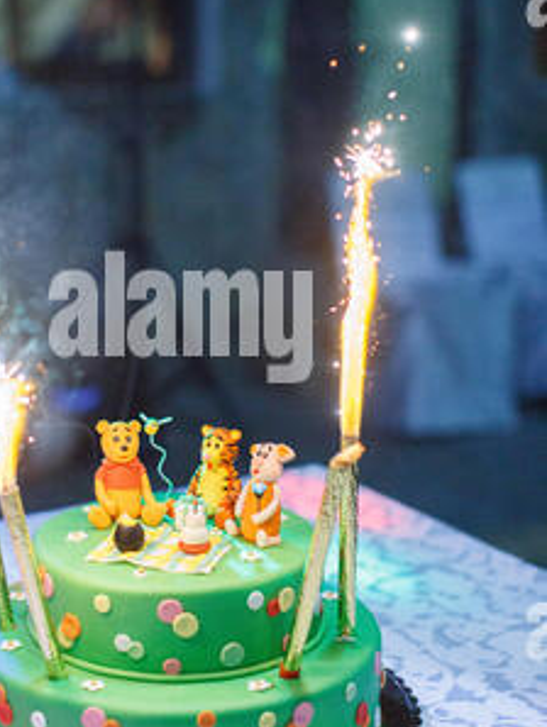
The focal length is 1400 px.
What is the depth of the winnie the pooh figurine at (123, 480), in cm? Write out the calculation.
Endpoints: (105, 420), (105, 529)
True size ≈ 17.3 cm
Apparent size = 529 - 420 = 109 px
Depth = focal length * true size / apparent size = 1400 * 17.3 / 109 = 222.2 cm
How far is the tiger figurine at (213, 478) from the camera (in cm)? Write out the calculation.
Endpoints: (235, 429), (219, 529)
True size ≈ 16.2 cm
Apparent size = sqrt((235 - 219)^2 + (529 - 429)^2) = 101 px
Depth = focal length * true size / apparent size = 1400 * 16.2 / 101 = 224.6 cm
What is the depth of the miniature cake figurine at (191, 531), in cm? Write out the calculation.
Endpoints: (193, 499), (197, 556)
True size ≈ 8.5 cm
Apparent size = sqrt((197 - 193)^2 + (556 - 499)^2) = 57 px
Depth = focal length * true size / apparent size = 1400 * 8.5 / 57 = 208.8 cm
